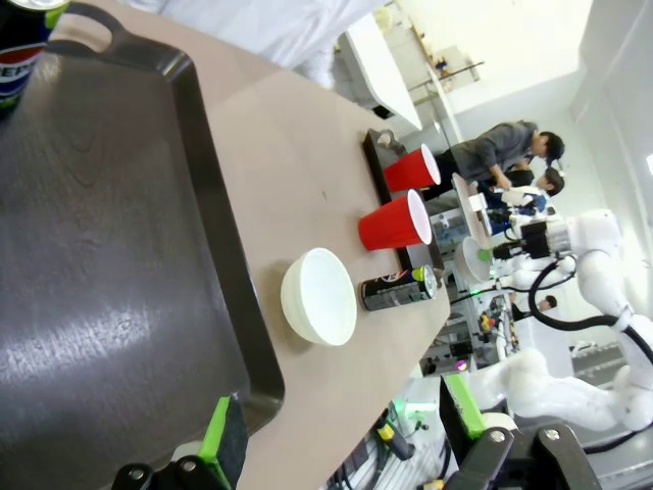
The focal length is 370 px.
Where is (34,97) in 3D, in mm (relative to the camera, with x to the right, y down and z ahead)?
(-223, -122, 210)

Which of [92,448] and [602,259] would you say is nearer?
[92,448]

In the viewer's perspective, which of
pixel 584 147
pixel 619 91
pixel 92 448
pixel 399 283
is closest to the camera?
pixel 92 448

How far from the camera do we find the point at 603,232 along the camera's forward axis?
636 mm

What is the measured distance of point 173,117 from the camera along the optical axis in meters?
0.346

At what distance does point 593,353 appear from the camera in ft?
8.866

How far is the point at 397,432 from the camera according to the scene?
75.4cm

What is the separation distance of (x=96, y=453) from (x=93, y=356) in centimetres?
7.1

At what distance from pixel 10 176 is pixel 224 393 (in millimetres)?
260

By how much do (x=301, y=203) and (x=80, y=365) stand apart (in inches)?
14.36

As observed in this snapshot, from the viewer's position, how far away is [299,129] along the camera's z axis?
1.867ft

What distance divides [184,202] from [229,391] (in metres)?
0.185

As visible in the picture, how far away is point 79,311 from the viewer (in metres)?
0.222

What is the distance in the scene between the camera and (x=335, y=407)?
444 mm

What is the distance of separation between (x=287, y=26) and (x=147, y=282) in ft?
1.622

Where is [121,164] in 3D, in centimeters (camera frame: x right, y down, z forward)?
(-16.9, -7.6, 28.2)

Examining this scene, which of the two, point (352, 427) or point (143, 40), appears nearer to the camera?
point (143, 40)

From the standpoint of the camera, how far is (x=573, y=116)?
3371mm

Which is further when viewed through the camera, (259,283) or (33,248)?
(259,283)

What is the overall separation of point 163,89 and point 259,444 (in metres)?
0.374

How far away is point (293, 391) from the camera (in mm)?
388

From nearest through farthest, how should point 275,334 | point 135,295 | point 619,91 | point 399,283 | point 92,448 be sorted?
1. point 92,448
2. point 135,295
3. point 275,334
4. point 399,283
5. point 619,91

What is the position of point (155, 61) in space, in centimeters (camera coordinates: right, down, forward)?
(-16.8, -19.8, 32.2)
